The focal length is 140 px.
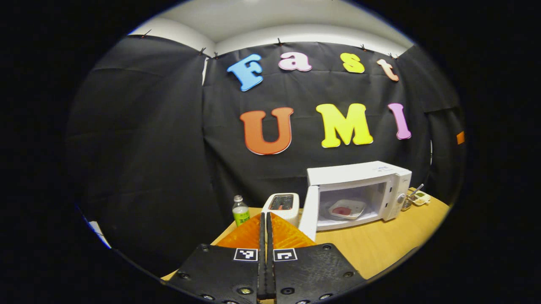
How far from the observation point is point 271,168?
0.722 meters

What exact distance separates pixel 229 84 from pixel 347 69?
0.832 meters

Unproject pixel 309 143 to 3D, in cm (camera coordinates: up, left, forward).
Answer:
(6.5, -22.0, 70.8)

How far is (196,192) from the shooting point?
62.2 centimetres

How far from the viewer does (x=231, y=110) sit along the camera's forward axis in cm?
74.8

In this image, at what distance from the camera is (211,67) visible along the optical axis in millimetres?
748

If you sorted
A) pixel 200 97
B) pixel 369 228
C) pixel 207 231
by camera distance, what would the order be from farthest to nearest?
pixel 200 97, pixel 207 231, pixel 369 228

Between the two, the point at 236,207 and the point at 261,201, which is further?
the point at 261,201

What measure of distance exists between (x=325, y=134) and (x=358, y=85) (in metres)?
0.500

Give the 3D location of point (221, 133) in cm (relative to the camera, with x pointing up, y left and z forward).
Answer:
(13.4, 27.4, 73.1)

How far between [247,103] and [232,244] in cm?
79.6

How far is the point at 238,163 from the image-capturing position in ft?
2.399

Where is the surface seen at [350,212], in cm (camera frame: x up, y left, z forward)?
(-26.4, -32.2, 41.6)

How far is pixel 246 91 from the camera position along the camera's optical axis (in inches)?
29.52

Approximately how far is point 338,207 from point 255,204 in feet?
1.536

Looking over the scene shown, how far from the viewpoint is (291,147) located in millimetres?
717

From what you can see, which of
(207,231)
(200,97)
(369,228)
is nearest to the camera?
(369,228)

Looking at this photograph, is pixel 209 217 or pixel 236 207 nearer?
pixel 236 207

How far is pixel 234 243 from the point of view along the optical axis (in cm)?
7.8

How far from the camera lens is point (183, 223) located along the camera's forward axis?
0.511 meters

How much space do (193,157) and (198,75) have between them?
622mm

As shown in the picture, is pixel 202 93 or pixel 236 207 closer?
pixel 236 207

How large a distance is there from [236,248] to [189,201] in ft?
2.235
